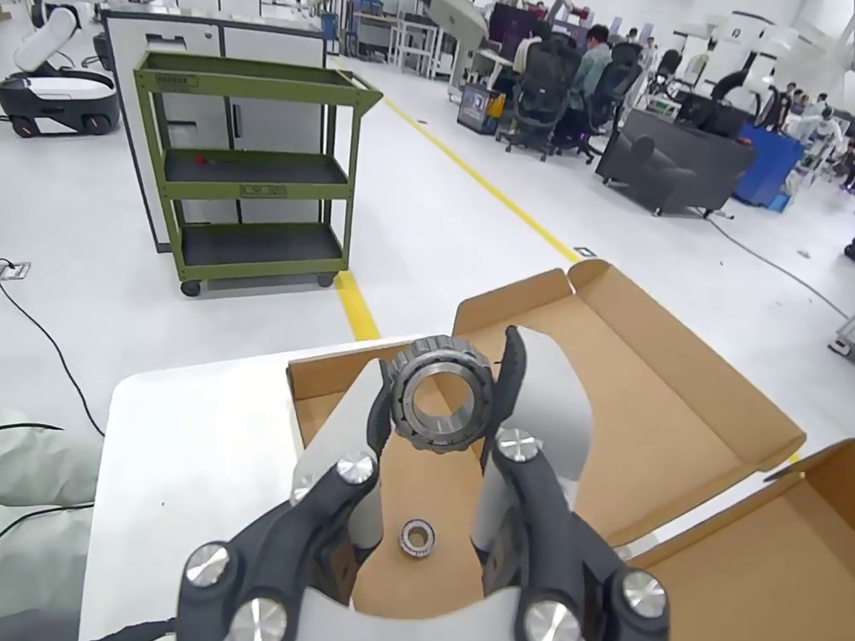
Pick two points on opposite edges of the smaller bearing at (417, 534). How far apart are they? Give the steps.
True size ~ 3.8 cm
Endpoints: (417, 518), (417, 558)
Apparent size = 558 - 518 = 40 px
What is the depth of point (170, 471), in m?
0.425
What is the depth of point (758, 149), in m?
2.423
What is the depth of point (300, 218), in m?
1.646
